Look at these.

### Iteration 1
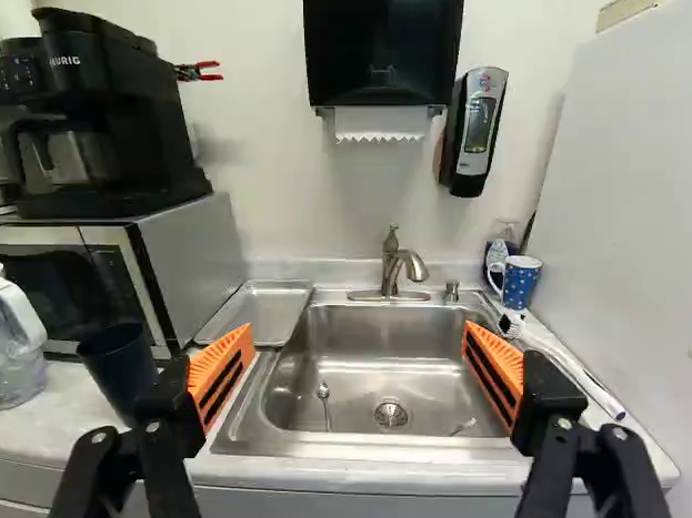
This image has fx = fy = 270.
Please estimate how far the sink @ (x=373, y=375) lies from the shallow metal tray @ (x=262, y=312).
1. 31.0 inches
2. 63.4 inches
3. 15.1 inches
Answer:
3
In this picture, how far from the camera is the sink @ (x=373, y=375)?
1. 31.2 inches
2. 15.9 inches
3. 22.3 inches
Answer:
1
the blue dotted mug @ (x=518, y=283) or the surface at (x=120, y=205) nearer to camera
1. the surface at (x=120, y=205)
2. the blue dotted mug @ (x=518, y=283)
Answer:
1
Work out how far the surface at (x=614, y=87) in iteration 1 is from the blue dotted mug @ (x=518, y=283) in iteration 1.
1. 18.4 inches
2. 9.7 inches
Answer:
1
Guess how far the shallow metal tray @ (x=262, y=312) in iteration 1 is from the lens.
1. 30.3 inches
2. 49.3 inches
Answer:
1

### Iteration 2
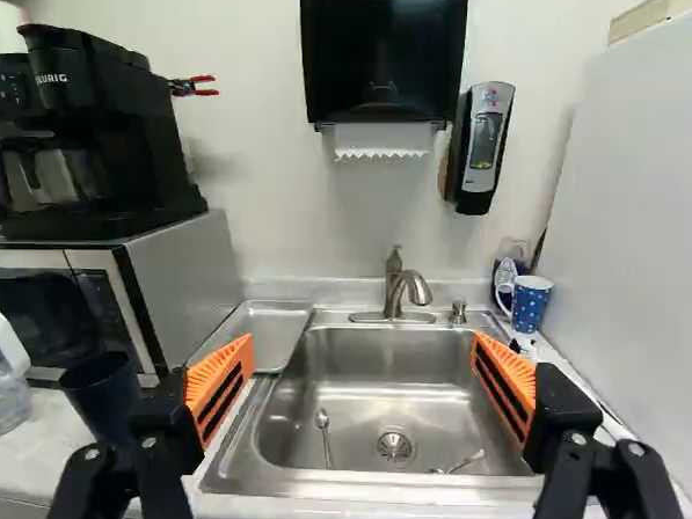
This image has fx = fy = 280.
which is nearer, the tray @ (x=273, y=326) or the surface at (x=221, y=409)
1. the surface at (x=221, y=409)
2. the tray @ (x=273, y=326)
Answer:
1

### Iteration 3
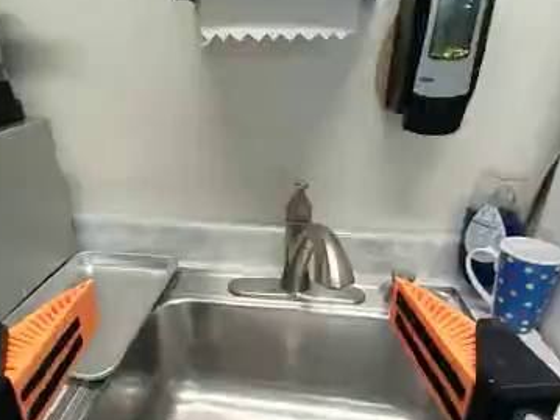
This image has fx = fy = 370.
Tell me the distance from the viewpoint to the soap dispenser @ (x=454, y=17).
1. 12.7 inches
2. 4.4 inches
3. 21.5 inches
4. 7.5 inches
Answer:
3
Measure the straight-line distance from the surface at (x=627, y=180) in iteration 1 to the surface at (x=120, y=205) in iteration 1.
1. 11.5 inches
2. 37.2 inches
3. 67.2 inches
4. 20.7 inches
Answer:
2
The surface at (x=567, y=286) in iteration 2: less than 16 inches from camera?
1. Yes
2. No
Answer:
2
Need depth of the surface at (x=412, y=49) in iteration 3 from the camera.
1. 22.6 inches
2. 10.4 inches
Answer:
1
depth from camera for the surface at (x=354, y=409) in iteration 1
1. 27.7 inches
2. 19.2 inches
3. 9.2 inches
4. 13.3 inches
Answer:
1
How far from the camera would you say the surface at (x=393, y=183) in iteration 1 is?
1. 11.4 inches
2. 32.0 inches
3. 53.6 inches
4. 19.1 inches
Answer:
2
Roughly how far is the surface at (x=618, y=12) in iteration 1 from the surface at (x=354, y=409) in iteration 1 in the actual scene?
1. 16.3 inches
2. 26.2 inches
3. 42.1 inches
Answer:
3
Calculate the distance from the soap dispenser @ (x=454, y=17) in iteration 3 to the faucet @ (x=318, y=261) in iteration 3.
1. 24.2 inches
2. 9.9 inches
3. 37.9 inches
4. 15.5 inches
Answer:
4
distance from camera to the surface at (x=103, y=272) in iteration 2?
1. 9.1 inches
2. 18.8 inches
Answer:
2
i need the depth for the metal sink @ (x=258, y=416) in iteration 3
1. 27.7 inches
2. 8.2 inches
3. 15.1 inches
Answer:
1
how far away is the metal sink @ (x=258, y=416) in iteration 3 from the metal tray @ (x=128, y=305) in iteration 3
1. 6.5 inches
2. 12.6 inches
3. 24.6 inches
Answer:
2
